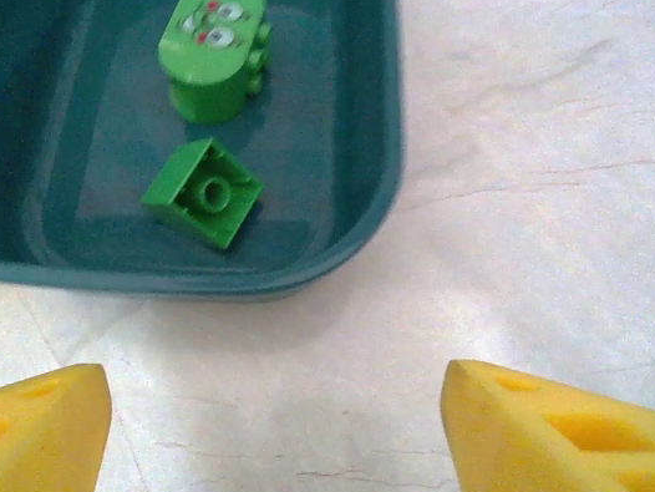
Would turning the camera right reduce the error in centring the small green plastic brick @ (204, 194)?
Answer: no
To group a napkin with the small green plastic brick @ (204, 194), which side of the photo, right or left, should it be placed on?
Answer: left
